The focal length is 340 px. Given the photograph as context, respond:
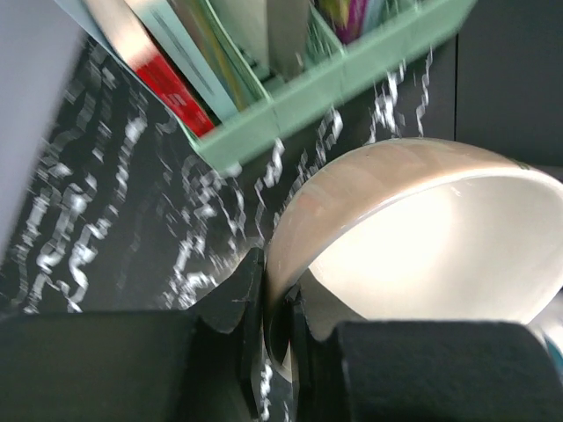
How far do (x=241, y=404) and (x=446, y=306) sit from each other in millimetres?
126

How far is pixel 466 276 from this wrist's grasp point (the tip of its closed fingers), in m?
0.092

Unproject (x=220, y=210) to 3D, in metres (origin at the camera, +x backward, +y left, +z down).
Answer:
(-0.389, 0.071, -0.004)

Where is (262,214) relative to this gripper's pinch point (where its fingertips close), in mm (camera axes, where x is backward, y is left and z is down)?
(-235, 21, -19)

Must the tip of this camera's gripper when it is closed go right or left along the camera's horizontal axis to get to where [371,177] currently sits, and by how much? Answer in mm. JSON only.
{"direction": "right", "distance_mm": 29}

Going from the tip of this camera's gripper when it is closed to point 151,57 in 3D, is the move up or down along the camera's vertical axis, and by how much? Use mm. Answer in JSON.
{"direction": "up", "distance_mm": 114}

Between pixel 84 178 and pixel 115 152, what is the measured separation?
0.048m

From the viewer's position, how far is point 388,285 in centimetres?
17.7

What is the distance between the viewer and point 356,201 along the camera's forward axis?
0.322 ft

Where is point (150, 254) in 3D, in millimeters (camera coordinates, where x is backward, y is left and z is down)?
(-389, 150, 46)

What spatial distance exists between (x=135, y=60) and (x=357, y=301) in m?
0.184

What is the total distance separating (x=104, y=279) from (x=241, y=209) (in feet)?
0.579

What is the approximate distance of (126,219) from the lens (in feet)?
1.304

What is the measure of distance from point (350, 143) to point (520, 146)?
0.184 m

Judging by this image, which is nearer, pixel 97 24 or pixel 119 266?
pixel 97 24

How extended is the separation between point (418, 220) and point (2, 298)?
0.467 metres

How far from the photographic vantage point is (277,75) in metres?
0.394

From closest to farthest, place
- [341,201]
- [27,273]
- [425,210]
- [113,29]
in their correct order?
1. [341,201]
2. [425,210]
3. [113,29]
4. [27,273]

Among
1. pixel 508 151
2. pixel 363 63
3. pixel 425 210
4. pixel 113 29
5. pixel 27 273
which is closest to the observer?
pixel 425 210

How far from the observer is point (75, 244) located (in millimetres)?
398

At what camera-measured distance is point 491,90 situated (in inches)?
15.02

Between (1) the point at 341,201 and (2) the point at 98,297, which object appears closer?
(1) the point at 341,201

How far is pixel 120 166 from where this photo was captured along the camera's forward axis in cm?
40.8

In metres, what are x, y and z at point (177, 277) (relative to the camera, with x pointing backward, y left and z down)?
(-0.382, 0.118, 0.071)

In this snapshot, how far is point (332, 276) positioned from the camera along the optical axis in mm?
169

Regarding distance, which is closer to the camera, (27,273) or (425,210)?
(425,210)

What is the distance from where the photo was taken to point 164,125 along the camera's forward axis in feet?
1.345
